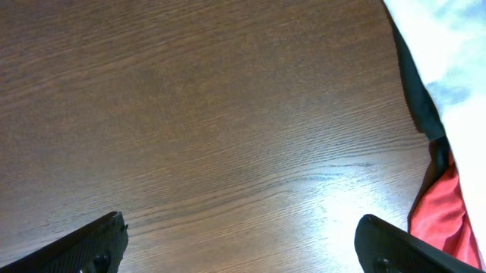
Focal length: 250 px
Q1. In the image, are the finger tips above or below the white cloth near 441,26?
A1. The finger tips appear below the white cloth near 441,26 in the image.

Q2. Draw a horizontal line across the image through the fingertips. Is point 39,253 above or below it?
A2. In the image, point 39,253 is below the fingertips.

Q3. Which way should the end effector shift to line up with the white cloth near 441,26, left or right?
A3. Right, I think.

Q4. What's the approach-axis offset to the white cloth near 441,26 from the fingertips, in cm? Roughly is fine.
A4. Close to 17 centimeters.

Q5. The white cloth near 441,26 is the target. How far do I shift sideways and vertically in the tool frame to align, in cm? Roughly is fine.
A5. Go 18 centimeters right and 7 centimeters up.

